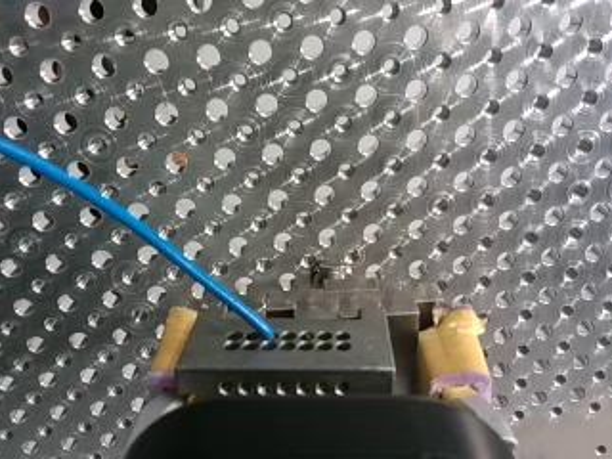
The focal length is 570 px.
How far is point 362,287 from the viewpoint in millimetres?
267

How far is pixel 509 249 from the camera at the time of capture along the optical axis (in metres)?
0.264

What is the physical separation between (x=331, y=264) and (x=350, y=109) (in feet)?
0.230

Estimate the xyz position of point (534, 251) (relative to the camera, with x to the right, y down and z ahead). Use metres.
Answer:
(0.106, 0.010, 0.265)

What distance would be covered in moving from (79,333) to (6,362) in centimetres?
3.9

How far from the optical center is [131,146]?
0.782ft

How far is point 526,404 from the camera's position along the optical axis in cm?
29.8

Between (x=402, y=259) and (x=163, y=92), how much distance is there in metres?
0.126

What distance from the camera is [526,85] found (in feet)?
0.775

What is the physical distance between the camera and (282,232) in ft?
0.836

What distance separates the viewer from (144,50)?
0.225m

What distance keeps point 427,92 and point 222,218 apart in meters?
0.101

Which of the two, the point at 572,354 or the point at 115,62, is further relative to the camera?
the point at 572,354

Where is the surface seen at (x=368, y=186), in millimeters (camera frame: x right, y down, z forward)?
(27, -19, 249)

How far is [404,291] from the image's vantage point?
26.9 cm

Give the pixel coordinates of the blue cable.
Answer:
[100, 203]
